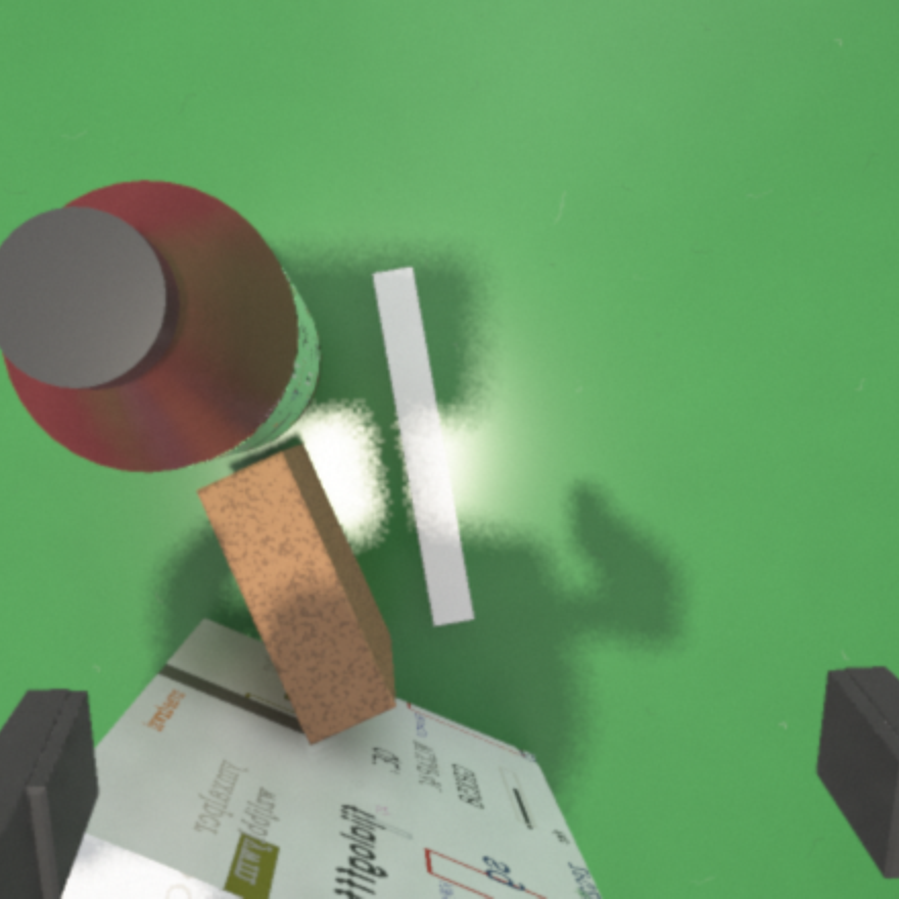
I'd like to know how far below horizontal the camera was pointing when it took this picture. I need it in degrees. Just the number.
86
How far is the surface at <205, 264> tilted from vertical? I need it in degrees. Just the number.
27
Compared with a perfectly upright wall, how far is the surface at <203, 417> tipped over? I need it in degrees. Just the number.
27
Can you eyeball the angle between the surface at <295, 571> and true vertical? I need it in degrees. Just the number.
90
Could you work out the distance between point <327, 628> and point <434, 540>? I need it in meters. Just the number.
0.094
